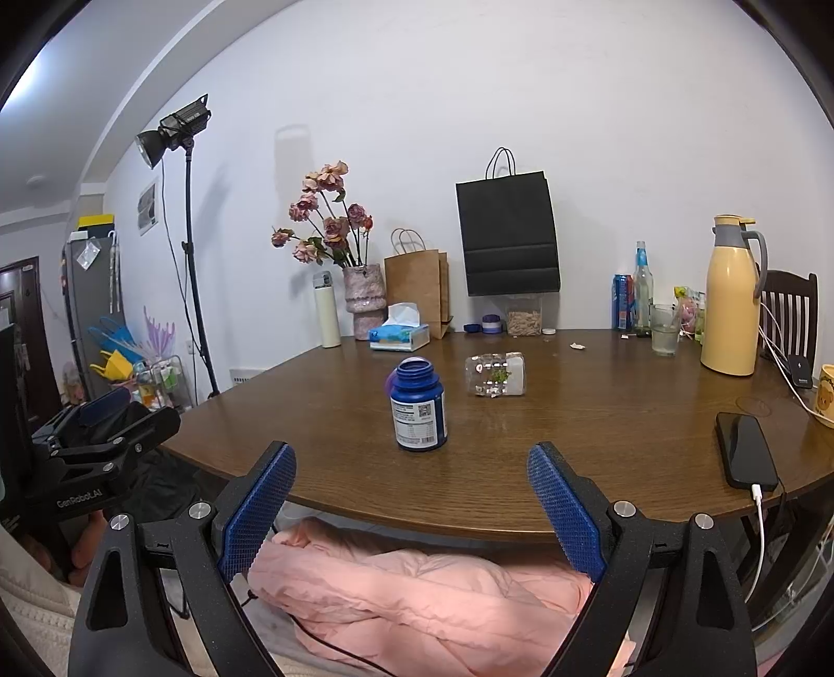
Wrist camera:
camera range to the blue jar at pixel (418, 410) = 35.2 cm.
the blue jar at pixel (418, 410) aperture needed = 5.9 cm.
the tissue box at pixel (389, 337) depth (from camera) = 84.1 cm.
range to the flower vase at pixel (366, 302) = 99.1 cm.
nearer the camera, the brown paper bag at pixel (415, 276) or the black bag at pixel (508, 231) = The black bag.
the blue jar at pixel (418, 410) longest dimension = 11.3 cm.
